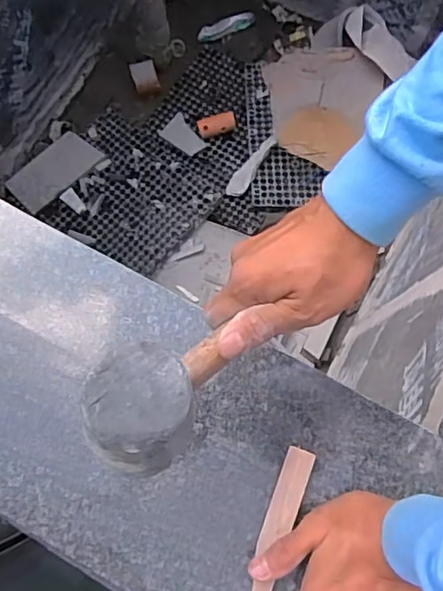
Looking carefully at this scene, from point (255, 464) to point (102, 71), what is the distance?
1.72 metres

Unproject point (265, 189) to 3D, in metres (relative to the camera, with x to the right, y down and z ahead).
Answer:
(0.132, -0.321, 1.653)

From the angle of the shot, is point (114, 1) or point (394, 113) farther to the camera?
point (114, 1)

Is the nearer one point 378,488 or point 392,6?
point 378,488

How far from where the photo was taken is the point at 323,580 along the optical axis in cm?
38.7

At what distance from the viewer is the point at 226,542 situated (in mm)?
431

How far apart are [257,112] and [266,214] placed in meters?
0.35

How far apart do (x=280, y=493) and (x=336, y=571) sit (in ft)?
0.22

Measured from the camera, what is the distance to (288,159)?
1.68m

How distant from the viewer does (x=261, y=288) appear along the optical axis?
327mm

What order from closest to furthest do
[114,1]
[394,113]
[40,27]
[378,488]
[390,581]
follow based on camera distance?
1. [394,113]
2. [390,581]
3. [378,488]
4. [40,27]
5. [114,1]

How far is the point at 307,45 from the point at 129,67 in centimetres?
58.8

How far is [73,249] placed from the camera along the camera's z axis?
49.2 cm

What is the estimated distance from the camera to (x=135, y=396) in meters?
0.28

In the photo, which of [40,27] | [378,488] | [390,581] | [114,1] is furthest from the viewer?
[114,1]

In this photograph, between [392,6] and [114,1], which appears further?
[114,1]

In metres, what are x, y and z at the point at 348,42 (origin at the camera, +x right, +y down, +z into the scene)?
(0.393, -0.780, 1.670)

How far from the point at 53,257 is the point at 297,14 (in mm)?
1636

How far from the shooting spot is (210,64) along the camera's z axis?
180.7 centimetres

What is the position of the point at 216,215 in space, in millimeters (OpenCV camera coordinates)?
(-14, -236, 1625)

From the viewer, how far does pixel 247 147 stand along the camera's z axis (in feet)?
5.60

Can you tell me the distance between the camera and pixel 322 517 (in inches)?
15.89

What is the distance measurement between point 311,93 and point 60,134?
805 mm
